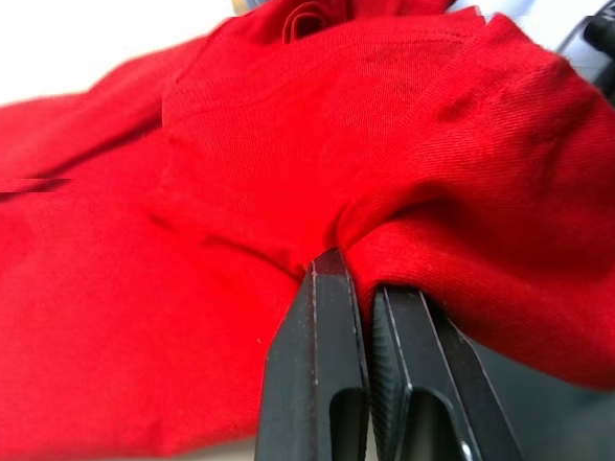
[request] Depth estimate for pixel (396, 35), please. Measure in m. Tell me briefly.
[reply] Pixel (396, 35) appears at a camera distance of 0.122 m.
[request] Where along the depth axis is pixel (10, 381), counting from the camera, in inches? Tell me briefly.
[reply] Pixel (10, 381) lies at roughly 4.9 in from the camera.
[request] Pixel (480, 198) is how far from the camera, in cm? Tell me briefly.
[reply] Measured from the camera, pixel (480, 198) is 7.3 cm away.
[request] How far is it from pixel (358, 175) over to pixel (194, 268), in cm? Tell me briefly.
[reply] The estimated distance from pixel (194, 268) to pixel (358, 175) is 6.3 cm.
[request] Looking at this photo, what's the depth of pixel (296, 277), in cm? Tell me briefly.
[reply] In camera coordinates, pixel (296, 277) has a depth of 10.3 cm.
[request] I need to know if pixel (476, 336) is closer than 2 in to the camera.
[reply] no
